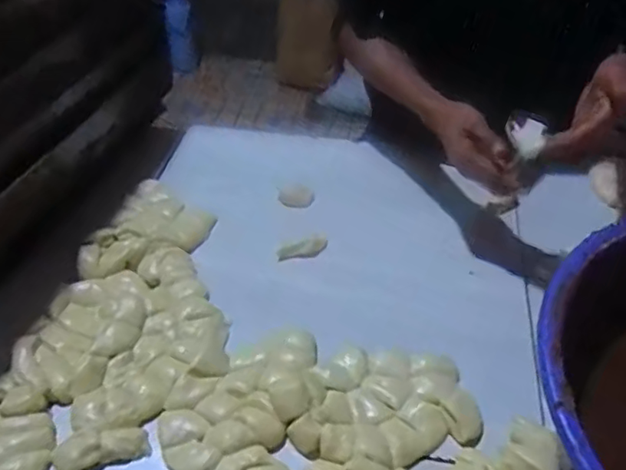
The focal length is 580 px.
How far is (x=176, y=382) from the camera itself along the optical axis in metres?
0.564

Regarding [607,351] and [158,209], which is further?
[158,209]

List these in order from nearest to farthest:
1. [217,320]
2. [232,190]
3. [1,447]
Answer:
1. [1,447]
2. [217,320]
3. [232,190]

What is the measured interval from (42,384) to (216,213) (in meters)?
0.311

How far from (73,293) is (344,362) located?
1.027 ft

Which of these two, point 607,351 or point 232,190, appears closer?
point 607,351

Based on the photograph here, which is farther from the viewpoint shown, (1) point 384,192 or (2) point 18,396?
(1) point 384,192

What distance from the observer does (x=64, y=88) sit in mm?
677

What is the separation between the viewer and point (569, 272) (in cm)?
49.1

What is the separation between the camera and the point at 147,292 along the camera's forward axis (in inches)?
25.75

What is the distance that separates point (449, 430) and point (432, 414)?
0.83 inches

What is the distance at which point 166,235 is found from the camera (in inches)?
28.47

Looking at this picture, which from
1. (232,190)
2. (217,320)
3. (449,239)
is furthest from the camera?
(232,190)

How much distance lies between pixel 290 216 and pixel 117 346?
278 millimetres

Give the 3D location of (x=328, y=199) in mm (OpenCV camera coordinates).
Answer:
(21, -48, 783)

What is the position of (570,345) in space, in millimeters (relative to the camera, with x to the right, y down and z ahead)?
(229, 98, 518)

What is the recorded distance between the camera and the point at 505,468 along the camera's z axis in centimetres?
49.1

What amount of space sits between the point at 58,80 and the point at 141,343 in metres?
0.320

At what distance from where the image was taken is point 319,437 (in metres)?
0.517

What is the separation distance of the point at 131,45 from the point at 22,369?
447 mm

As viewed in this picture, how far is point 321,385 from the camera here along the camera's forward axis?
1.825 ft

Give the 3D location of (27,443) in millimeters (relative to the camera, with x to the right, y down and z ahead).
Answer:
(-259, 189, 516)

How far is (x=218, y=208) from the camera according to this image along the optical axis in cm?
78.1
